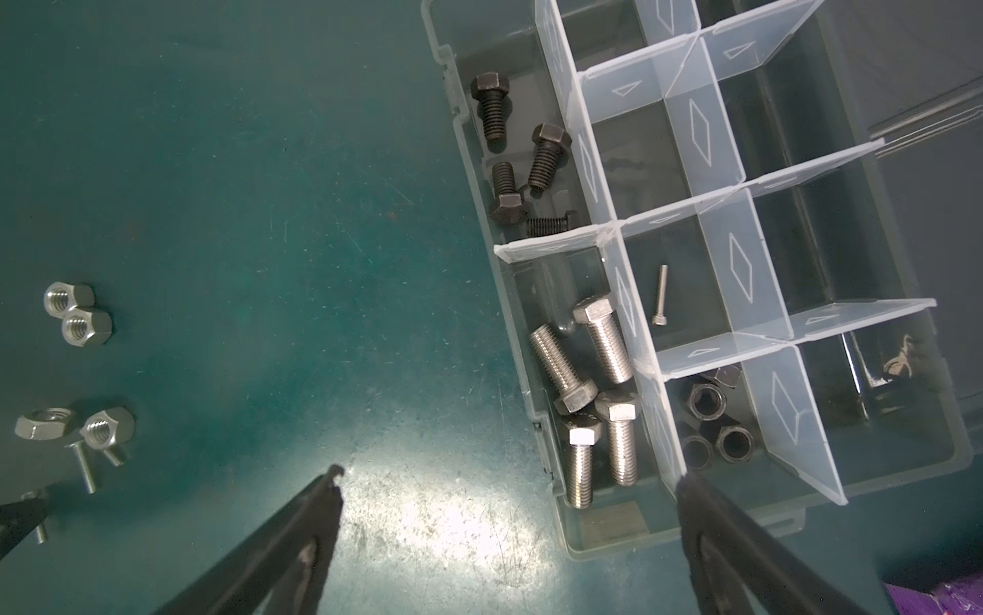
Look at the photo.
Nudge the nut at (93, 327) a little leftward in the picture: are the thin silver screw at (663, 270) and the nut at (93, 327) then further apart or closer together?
Further apart.
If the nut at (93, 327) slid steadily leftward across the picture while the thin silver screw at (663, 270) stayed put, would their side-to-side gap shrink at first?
No.
